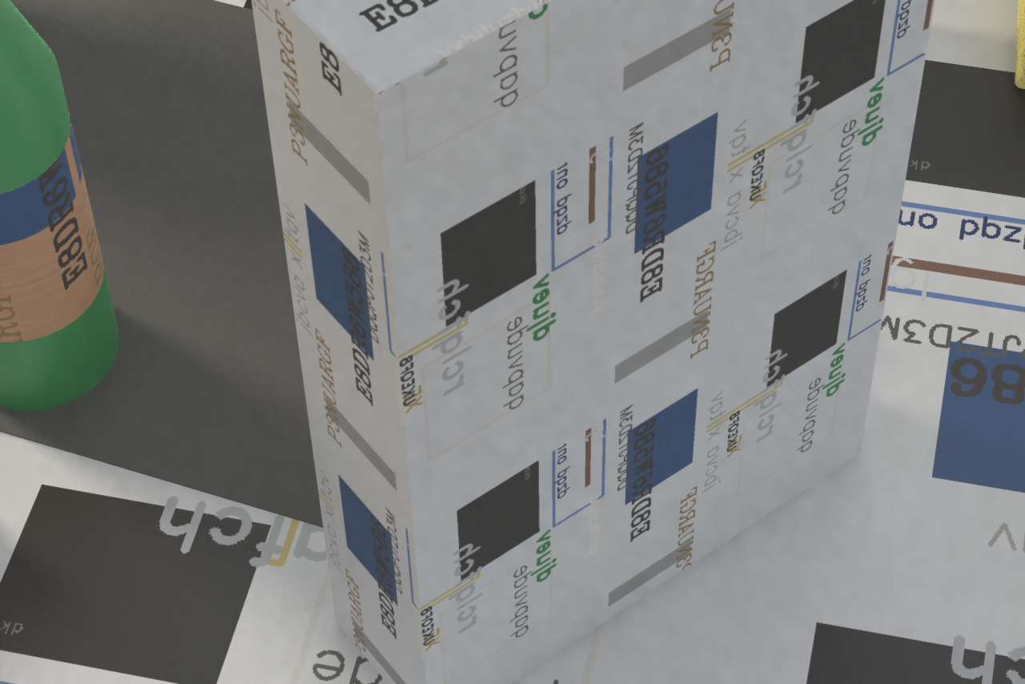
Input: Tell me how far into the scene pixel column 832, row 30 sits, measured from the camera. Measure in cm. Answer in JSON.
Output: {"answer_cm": 66.1}
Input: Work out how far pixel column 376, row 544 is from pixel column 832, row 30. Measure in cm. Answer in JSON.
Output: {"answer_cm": 20.9}
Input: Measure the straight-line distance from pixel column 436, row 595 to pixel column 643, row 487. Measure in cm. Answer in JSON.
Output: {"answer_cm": 8.2}
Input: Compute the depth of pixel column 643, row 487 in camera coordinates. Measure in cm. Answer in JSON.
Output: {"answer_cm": 76.7}
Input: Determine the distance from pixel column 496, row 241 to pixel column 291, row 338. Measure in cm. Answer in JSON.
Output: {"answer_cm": 28.1}
